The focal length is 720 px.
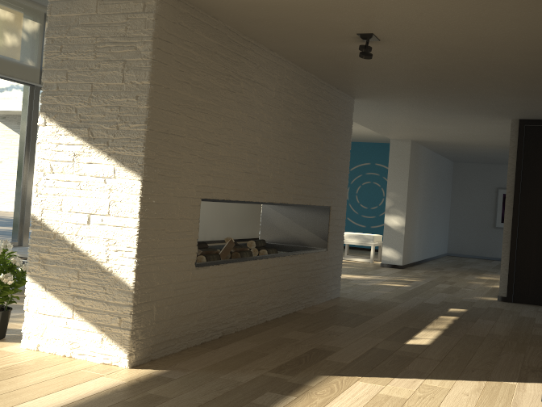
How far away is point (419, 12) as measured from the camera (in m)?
3.79

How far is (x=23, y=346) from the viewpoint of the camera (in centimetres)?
386

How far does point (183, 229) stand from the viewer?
4.04 meters

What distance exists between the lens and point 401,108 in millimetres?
7516

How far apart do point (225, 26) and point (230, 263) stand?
1.51 meters

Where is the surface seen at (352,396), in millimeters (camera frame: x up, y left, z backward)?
(-920, -389, -3438)

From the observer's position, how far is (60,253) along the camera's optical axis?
3792 mm

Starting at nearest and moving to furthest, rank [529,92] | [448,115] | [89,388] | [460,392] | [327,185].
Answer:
[89,388] < [460,392] < [529,92] < [327,185] < [448,115]

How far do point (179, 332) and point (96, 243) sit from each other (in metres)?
0.75

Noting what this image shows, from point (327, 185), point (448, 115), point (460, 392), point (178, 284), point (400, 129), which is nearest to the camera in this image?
point (460, 392)

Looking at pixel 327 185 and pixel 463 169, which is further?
pixel 463 169

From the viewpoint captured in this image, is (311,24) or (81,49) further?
(311,24)

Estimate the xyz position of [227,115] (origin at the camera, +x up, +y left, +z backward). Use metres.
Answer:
(0.55, 0.27, -4.46)

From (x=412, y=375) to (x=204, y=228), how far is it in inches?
360

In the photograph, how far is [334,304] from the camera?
21.4 ft

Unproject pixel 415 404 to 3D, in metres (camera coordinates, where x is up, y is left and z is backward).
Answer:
(-0.94, -0.68, -3.40)

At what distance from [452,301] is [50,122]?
491 centimetres

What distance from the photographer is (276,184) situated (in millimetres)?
5295

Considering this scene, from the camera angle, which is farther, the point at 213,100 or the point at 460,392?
the point at 213,100

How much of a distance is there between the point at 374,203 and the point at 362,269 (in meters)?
4.40

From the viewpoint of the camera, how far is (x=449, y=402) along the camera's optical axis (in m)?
3.48

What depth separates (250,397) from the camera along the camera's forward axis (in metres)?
3.28

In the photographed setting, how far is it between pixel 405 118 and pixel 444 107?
1091mm
